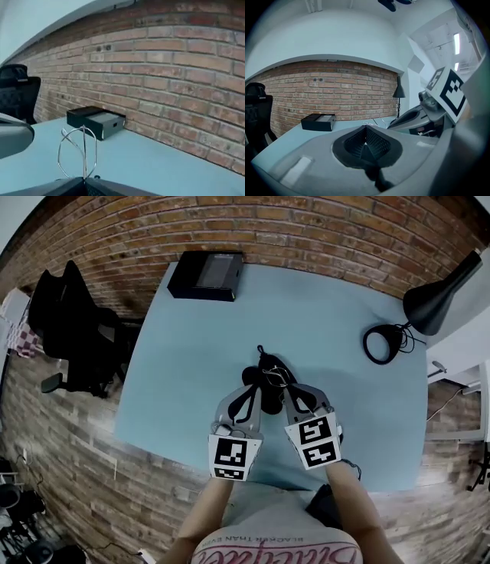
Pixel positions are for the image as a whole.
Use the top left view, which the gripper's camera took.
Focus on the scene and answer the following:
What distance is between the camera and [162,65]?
0.562 m

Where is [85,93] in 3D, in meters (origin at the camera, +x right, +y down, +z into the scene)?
(-0.256, -0.038, 0.823)

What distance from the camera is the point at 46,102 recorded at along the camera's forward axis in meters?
1.157

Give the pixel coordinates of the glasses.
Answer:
[77, 145]

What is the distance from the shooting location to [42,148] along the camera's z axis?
1.188ft

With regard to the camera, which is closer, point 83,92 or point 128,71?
point 128,71

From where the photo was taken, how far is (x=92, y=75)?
77.8cm

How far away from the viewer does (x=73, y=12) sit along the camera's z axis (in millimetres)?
643

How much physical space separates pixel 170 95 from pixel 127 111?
0.754ft

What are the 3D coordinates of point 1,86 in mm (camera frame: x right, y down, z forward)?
(-807, -125, 579)

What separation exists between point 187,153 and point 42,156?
0.605 metres

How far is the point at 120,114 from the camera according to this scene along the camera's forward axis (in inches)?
26.15

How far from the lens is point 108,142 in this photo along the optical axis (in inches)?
19.67

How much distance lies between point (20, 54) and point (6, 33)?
3.347 feet

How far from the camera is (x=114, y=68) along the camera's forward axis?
2.256 ft

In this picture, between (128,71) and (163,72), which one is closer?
(163,72)

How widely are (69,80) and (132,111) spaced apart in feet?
1.902

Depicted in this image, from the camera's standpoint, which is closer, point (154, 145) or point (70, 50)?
point (154, 145)
